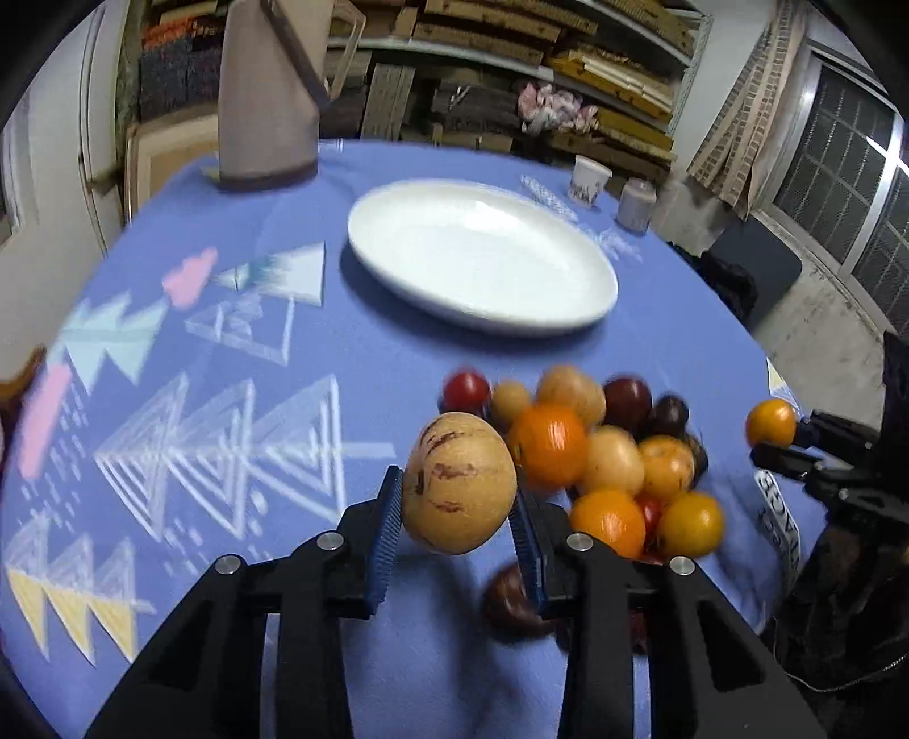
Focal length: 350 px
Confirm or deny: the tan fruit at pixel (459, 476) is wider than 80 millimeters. No.
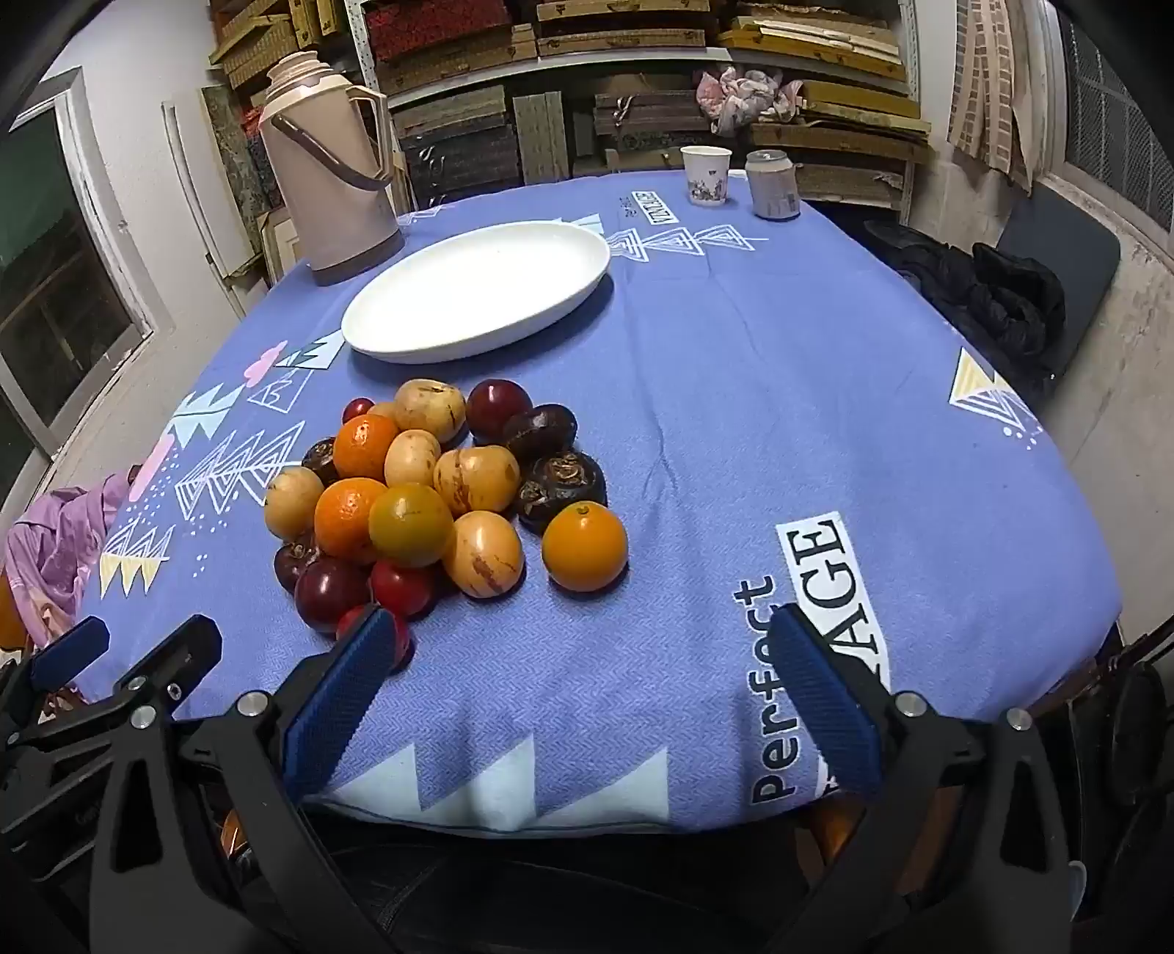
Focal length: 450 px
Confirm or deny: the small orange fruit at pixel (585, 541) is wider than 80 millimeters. No.
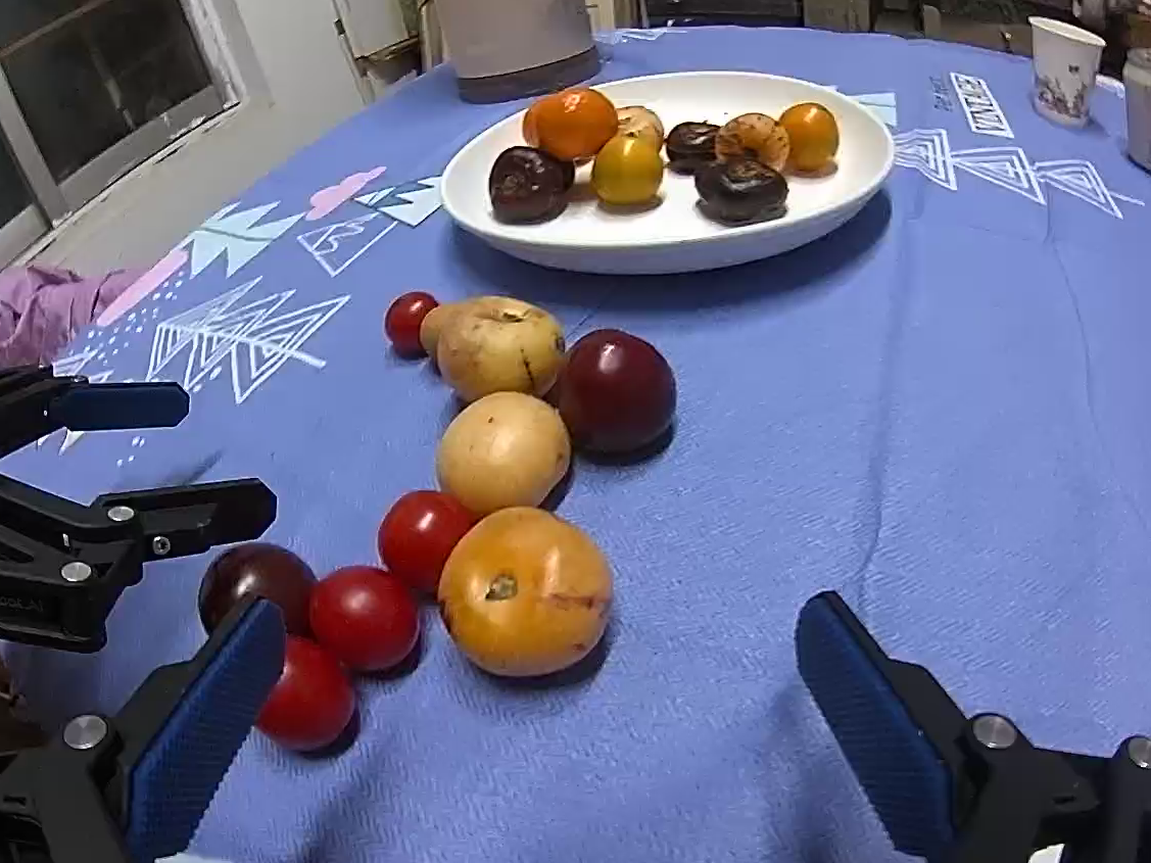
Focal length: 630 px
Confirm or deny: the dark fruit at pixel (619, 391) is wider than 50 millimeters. No.
